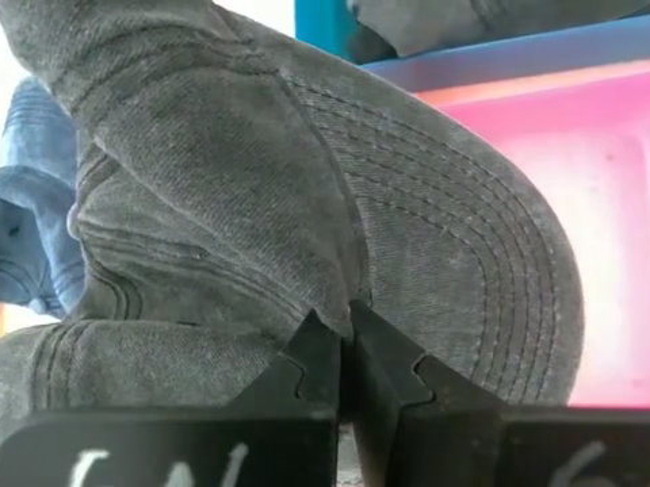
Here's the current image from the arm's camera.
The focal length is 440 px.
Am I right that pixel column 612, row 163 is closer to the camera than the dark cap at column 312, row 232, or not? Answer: No
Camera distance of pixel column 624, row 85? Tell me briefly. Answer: 249 mm, roughly.
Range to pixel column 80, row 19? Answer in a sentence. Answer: I'd say 90 mm.
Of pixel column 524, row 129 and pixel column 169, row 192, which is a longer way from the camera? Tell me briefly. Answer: Pixel column 524, row 129.
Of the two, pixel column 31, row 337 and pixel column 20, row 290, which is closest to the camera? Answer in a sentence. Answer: That's pixel column 31, row 337.
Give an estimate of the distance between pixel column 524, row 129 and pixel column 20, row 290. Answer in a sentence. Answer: I'd say 406 mm.
